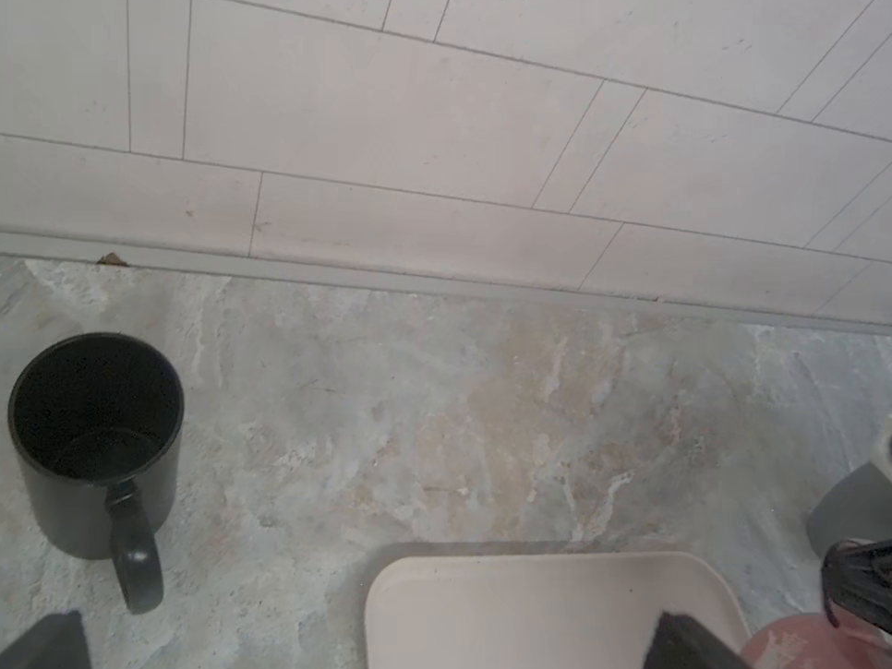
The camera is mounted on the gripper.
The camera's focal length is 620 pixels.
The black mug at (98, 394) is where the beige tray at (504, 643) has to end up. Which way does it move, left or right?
left
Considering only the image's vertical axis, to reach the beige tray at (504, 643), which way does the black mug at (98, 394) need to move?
down
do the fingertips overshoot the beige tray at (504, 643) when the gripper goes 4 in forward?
nope
